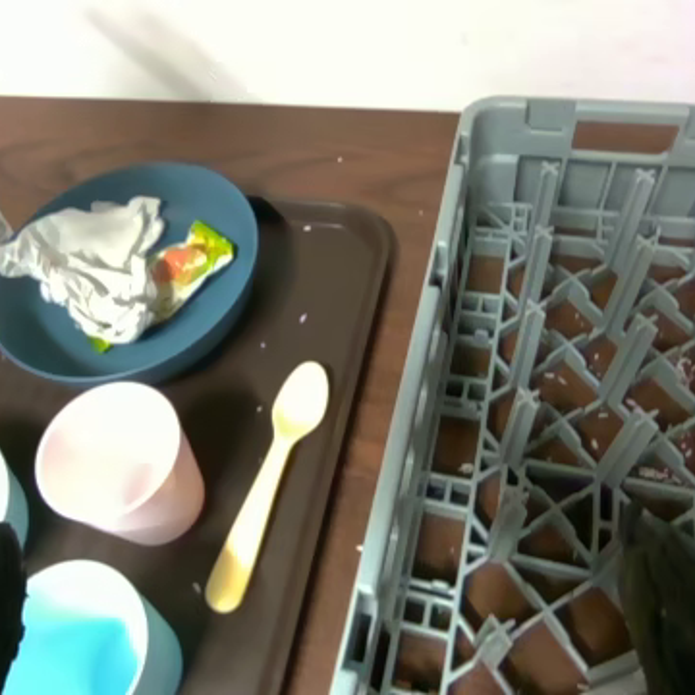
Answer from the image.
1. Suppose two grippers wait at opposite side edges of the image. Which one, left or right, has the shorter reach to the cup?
left
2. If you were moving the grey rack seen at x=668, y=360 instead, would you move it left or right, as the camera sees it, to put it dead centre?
left
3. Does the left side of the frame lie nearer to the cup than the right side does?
yes
